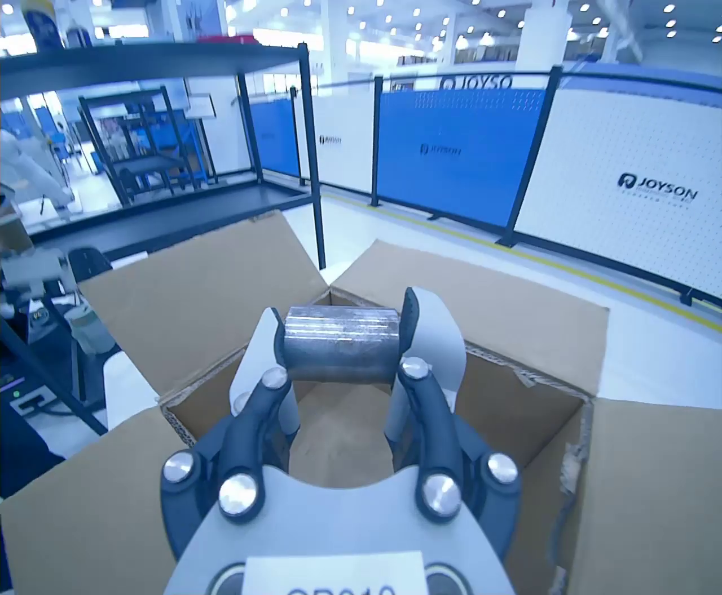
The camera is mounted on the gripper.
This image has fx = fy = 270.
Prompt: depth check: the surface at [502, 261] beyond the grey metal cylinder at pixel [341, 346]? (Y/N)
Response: Y

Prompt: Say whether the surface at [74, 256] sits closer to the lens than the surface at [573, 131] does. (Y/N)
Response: Y

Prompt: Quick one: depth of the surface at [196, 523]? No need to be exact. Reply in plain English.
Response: Maybe 6 centimeters.

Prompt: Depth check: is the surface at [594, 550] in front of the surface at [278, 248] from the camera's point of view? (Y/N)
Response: Y

